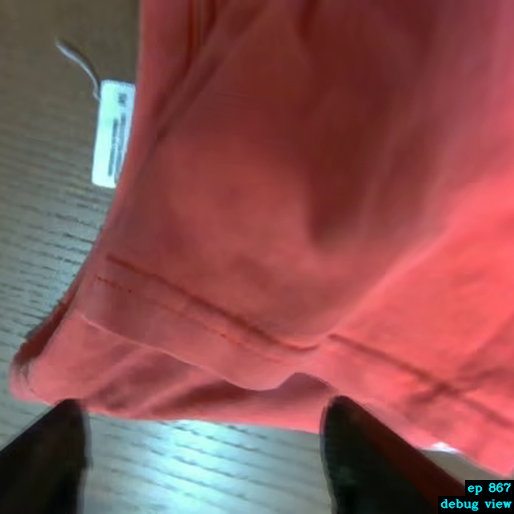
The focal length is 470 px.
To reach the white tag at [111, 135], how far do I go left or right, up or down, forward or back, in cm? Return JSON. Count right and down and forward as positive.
{"right_cm": -2.8, "down_cm": -4.3, "forward_cm": 7.5}
